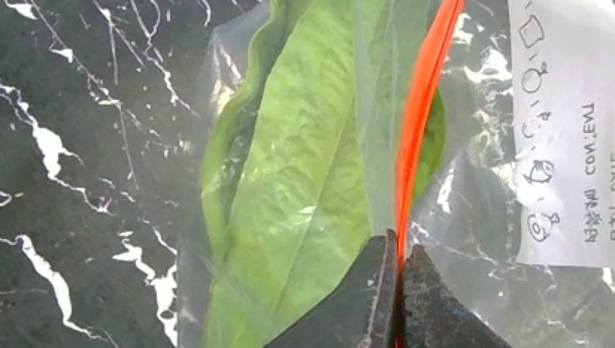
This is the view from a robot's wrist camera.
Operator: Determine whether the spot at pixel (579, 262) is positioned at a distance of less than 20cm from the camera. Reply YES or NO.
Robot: NO
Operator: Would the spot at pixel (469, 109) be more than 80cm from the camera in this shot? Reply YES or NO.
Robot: NO
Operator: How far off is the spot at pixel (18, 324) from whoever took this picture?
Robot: Approx. 33.3cm
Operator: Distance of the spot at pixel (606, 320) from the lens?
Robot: Approx. 34.5cm
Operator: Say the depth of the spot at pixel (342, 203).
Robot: Approx. 34.3cm
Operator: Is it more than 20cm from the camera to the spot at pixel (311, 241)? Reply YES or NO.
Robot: YES
